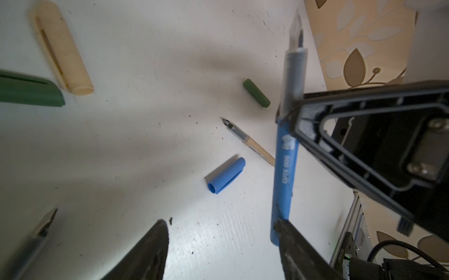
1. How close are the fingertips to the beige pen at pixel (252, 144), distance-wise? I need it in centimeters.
The gap from the gripper tips to the beige pen at pixel (252, 144) is around 14 cm.
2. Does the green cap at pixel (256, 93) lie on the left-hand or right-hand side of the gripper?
With the gripper as reference, the green cap at pixel (256, 93) sits to the right.
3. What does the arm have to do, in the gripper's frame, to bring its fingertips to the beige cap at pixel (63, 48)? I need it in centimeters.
The displacement from the fingertips to the beige cap at pixel (63, 48) in the end-effector frame is 11 cm to the left, 9 cm up and 6 cm forward.
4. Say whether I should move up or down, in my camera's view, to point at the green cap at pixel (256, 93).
For the jaws to point directly at the green cap at pixel (256, 93), the camera frame direction is up.
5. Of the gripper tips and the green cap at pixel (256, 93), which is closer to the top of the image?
The green cap at pixel (256, 93) is closer to the top edge than the gripper tips.
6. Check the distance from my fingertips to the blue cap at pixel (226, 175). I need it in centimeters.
The blue cap at pixel (226, 175) lies roughly 8 cm from the fingertips.
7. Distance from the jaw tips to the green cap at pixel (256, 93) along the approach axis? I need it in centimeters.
The forward distance from the fingertips along the gripper's axis to the green cap at pixel (256, 93) is 19 cm.
